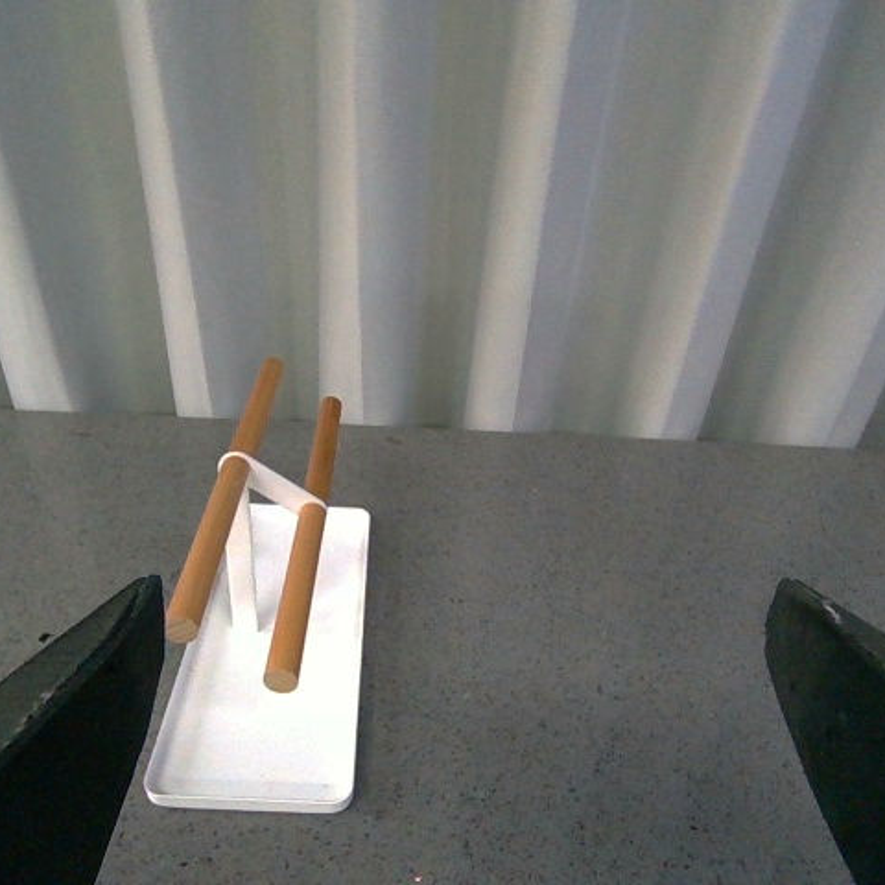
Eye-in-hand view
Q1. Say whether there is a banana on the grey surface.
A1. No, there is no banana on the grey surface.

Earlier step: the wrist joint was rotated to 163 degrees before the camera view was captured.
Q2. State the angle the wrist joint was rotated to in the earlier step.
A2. The wrist joint was rotated to 163 degrees.

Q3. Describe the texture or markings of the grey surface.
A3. The grey surface is speckled with small dark spots.

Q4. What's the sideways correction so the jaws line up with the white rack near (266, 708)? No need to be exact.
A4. left: 0.08m

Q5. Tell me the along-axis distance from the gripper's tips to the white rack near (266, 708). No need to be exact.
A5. about 0.21m

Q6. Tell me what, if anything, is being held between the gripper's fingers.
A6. The gripper isn't holding anything.

